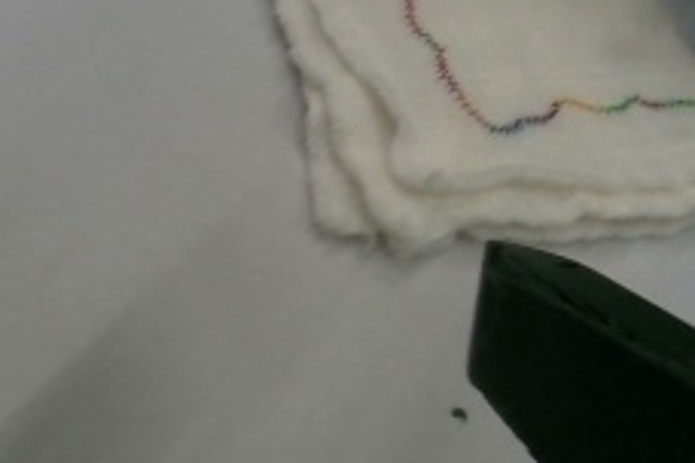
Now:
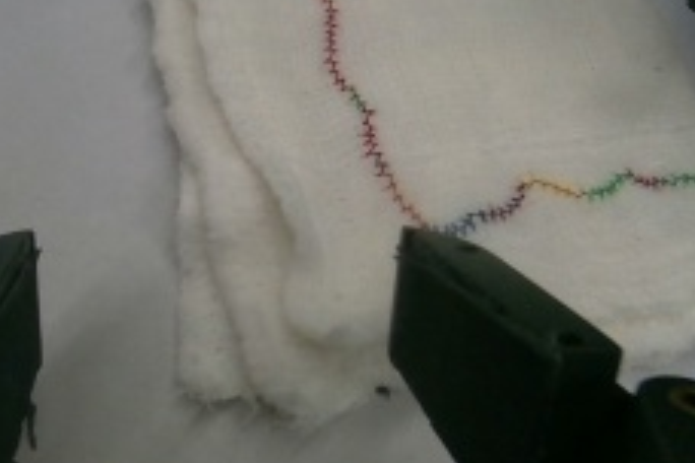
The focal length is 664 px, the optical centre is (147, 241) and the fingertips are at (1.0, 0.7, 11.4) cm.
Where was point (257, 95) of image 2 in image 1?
[360, 37]
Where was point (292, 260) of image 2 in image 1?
[395, 139]
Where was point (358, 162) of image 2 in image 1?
[435, 82]
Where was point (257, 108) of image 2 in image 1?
[361, 44]
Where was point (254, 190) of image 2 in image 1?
[364, 96]
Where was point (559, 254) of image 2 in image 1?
[587, 146]
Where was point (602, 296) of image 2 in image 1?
[620, 173]
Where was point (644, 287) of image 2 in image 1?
[651, 169]
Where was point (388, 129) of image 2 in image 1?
[456, 61]
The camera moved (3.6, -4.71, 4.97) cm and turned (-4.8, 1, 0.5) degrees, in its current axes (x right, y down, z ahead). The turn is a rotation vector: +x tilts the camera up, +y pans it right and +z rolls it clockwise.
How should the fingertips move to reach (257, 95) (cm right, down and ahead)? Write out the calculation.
Same point in image 1: (360, 37)
Lens distortion: small
Corrected for the turn = (360, 37) rotated by (4.8, -1, -0.5) degrees = (351, -26)
Disparity in y = -26 - 95 = -121 px
Pixels from centre = -26 - 241 = -267 px
Depth = (focal length * move down - pixels from centre * move ahead) / disparity = (664 * (-4.71) - (-267) * 4.97) / (-121) = (-3127.44 - (-1326.99)) / (-121) = -1800.45 / (-121) = 14.9 cm
Right of the camera = (x - centre x) * depth / focal length = (257 - 147) * 14.9 / 664 = 2.5 cm
Down from the camera = (y - centre y) * depth / focal length = (95 - 241) * 14.9 / 664 = -3.3 cm
From the fingertips = (right, down, depth) - fingertips = (2.5, -3.3, 14.9) - (1.0, 0.7, 11.4) = (1.5, -4.0, 3.5) cm
Between the fingers? no
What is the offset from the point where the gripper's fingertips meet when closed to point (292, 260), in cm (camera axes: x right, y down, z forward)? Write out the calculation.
Same point in image 1: (395, 139)
Lens distortion: small
Corrected for the turn = (395, 139) rotated by (4.8, -1, -0.5) degrees = (385, 80)
Disparity in y = 80 - 260 = -180 px
Pixels from centre = 80 - 241 = -161 px
Depth = (focal length * move down - pixels from centre * move ahead) / disparity = (664 * (-4.71) - (-161) * 4.97) / (-180) = (-3127.44 - (-800.17)) / (-180) = -2327.27 / (-180) = 12.9 cm
Right of the camera = (x - centre x) * depth / focal length = (292 - 147) * 12.9 / 664 = 2.8 cm
Down from the camera = (y - centre y) * depth / focal length = (260 - 241) * 12.9 / 664 = 0.4 cm
From the fingertips = (right, down, depth) - fingertips = (2.8, 0.4, 12.9) - (1.0, 0.7, 11.4) = (1.8, -0.3, 1.5) cm
Between the fingers? no
